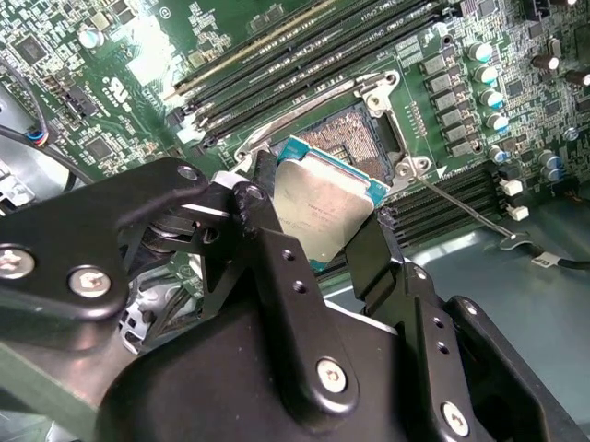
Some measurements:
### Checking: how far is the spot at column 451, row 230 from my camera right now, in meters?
about 0.246 m

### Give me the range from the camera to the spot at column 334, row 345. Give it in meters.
about 0.069 m

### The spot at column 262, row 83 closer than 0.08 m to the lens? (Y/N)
N

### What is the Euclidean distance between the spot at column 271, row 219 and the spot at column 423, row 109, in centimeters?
about 14.2 cm

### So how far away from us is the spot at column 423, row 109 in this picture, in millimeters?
about 204 mm

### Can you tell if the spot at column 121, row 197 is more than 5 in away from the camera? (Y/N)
N

